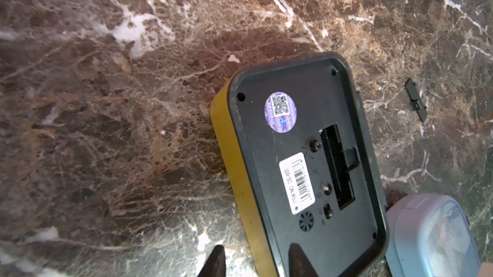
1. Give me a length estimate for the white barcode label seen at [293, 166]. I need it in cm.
3.2 cm.
